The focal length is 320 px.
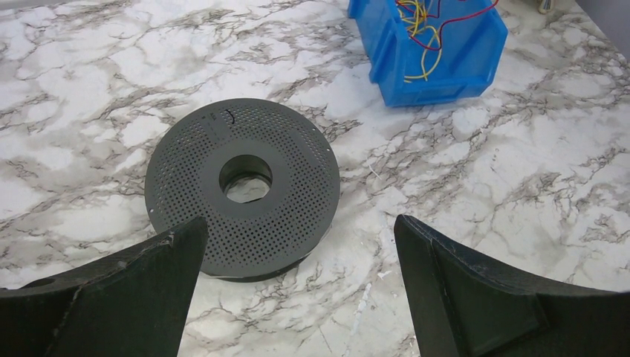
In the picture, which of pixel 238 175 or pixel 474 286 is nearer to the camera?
pixel 474 286

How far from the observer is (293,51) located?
0.495m

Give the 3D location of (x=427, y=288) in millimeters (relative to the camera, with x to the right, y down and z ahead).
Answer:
(37, 36, 110)

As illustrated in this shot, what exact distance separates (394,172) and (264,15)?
330 mm

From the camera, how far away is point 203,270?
0.296 metres

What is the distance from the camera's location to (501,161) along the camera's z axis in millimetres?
471

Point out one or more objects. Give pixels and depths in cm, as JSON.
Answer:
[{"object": "spool", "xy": [244, 184], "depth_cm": 40.2}]

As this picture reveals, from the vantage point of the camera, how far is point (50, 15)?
462 millimetres

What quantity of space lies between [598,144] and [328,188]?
47.3cm

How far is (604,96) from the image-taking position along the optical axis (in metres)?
0.552

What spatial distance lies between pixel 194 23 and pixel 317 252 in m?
0.394

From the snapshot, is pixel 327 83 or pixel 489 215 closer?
pixel 489 215

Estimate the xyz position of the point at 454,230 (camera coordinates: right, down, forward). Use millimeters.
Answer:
(178, 63, 419)

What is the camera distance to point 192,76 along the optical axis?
1.490 ft

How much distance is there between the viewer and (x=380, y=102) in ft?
1.577

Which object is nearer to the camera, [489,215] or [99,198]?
[99,198]

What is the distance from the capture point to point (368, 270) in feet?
1.261

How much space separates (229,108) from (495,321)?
344 millimetres
